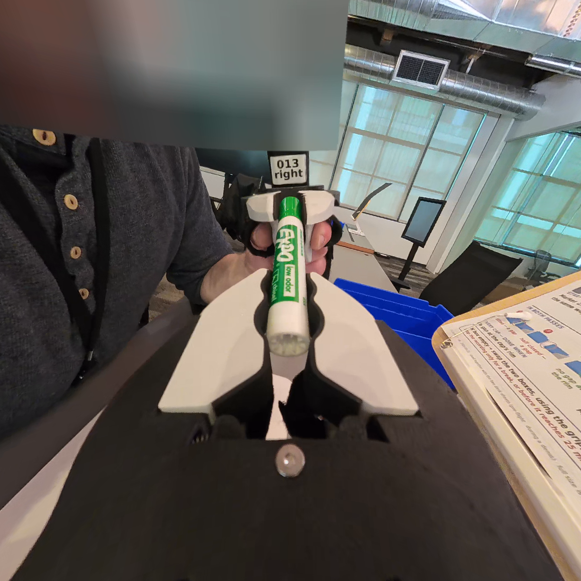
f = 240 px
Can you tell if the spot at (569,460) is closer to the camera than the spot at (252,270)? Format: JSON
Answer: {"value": true}
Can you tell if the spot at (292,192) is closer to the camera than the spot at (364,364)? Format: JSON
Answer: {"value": false}
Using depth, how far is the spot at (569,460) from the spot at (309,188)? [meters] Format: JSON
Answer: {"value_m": 0.276}
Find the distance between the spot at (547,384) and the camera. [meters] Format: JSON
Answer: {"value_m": 0.202}
